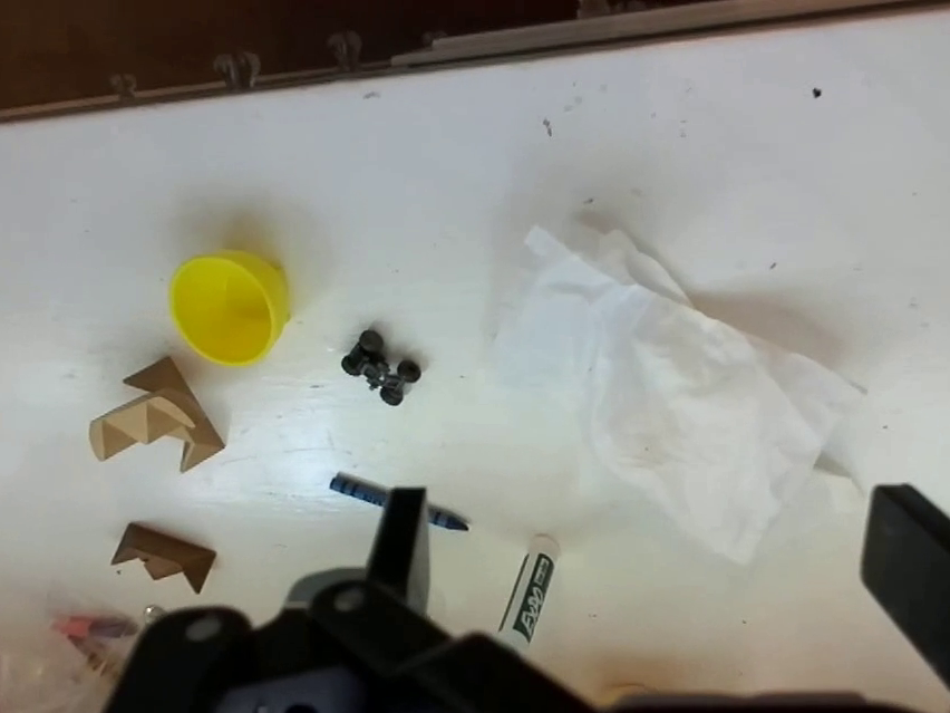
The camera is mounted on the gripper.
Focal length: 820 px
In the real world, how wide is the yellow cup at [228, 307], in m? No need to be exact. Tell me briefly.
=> Around 0.06 m across.
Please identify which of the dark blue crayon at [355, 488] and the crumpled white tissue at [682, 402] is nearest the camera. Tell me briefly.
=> Looks like the crumpled white tissue.
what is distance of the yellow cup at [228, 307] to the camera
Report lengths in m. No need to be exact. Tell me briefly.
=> It's about 0.43 m away.
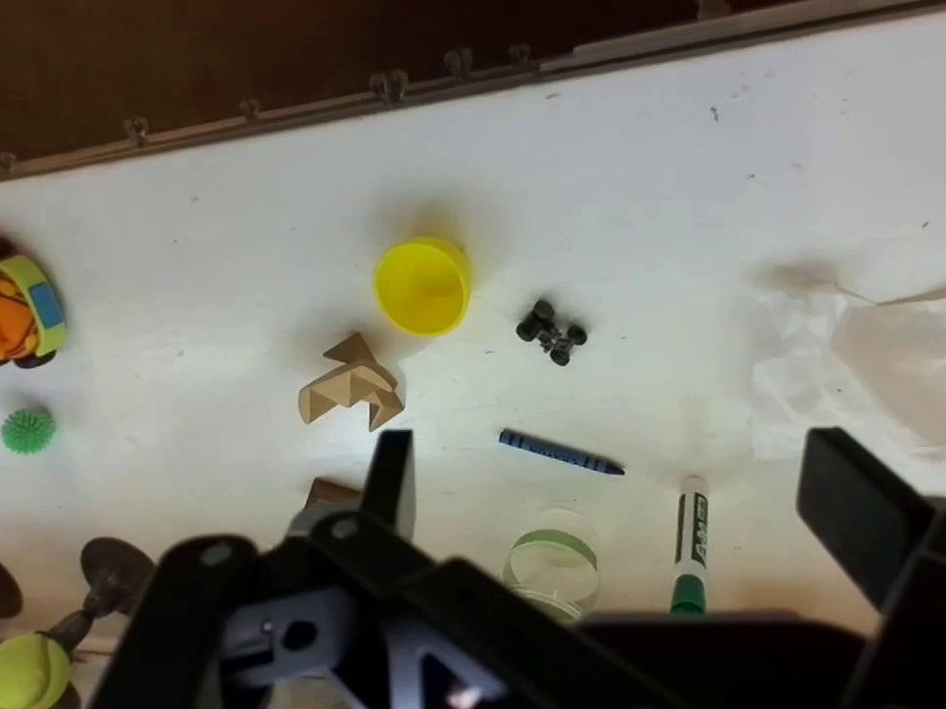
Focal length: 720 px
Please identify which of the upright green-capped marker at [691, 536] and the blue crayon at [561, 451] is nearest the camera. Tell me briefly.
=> Looks like the upright green-capped marker.
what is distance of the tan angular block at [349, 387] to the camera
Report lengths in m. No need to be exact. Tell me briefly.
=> It's about 0.46 m away.
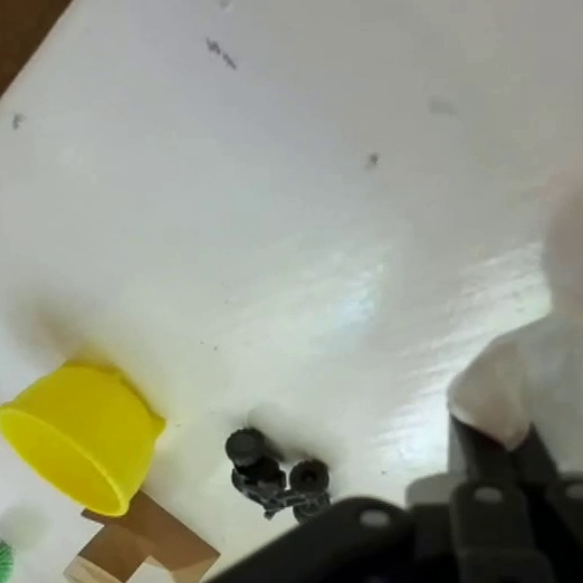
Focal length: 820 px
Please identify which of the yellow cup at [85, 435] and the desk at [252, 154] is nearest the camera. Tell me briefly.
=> Looks like the desk.
